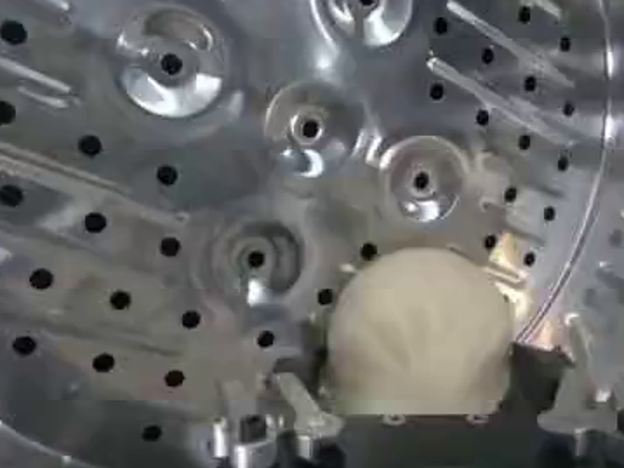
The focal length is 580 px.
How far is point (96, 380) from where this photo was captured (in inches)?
8.35

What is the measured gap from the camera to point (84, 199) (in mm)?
198

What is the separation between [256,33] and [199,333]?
10.8 centimetres

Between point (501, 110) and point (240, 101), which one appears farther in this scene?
point (501, 110)

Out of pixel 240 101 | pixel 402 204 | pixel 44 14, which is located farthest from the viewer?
pixel 402 204

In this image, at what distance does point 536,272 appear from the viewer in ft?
0.831

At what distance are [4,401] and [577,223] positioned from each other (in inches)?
9.23

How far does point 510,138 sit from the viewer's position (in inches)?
9.26

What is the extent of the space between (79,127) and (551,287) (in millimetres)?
203

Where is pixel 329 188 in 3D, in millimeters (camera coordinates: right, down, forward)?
(7, -17, 220)

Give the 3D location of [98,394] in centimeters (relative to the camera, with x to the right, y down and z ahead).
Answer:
(-7.3, 5.5, 21.3)

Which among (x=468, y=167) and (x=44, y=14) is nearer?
(x=44, y=14)

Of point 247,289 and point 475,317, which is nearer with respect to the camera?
point 475,317

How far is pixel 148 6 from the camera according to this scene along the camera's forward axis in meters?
0.188

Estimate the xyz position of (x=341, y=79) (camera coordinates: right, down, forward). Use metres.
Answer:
(0.011, -0.056, 0.211)

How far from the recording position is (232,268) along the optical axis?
0.716ft

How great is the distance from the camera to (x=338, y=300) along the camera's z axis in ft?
0.717

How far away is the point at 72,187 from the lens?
19.6cm

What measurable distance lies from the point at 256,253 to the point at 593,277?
148 millimetres

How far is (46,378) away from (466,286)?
146 mm

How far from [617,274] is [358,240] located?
0.113 meters

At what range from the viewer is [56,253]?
20.0 centimetres

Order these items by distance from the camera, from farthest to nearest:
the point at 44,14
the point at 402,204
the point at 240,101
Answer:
1. the point at 402,204
2. the point at 240,101
3. the point at 44,14
